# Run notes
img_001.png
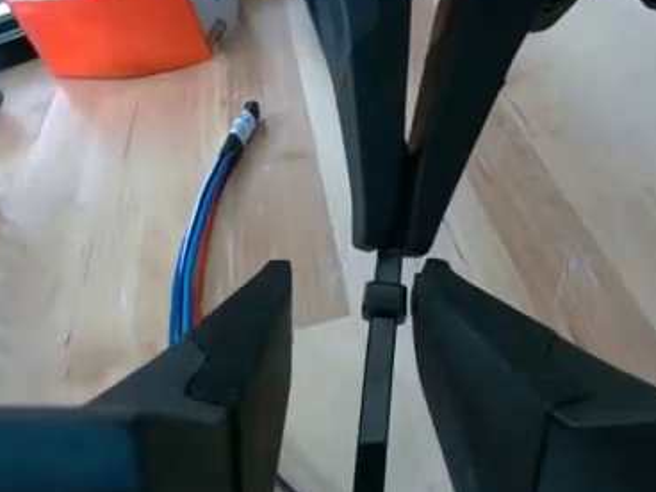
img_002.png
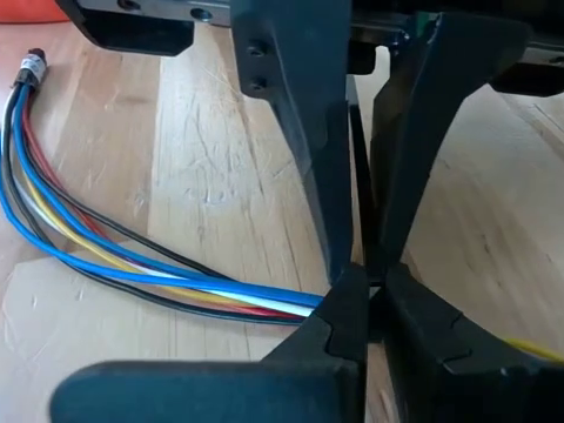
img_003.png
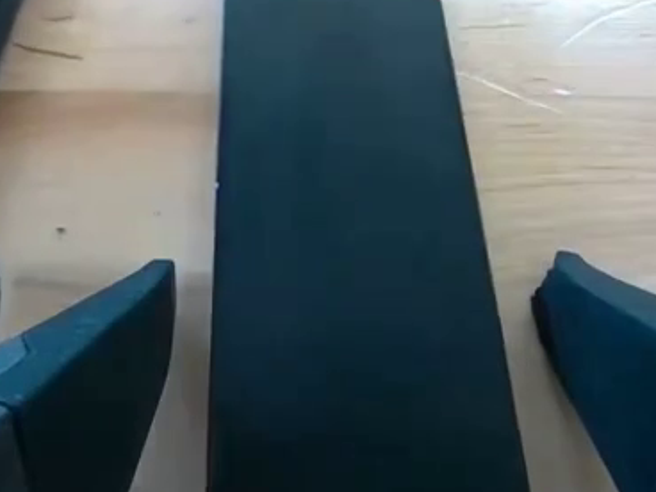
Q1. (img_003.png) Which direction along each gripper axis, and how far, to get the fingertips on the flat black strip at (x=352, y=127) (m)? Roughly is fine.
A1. Left by 0.00 m, up by 0.03 m and forward by 0.01 m.

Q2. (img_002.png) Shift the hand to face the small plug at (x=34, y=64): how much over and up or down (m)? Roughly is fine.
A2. Left by 0.18 m and up by 0.06 m.

